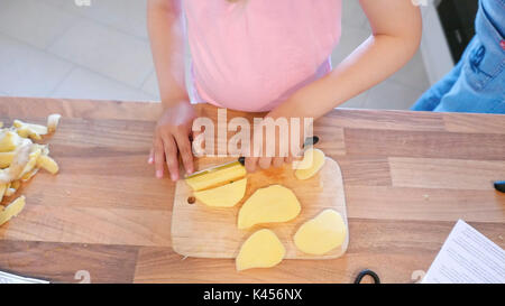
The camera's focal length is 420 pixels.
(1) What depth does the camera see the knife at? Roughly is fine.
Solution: roughly 60 cm
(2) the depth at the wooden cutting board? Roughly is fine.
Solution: roughly 57 cm
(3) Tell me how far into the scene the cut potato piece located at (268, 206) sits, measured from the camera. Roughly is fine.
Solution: roughly 58 cm
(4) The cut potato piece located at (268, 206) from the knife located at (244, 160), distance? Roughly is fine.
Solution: roughly 7 cm
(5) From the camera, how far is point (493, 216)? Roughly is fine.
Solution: roughly 58 cm
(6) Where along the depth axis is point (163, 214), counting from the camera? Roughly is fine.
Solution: roughly 58 cm
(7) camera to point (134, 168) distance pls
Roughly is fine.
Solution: roughly 61 cm
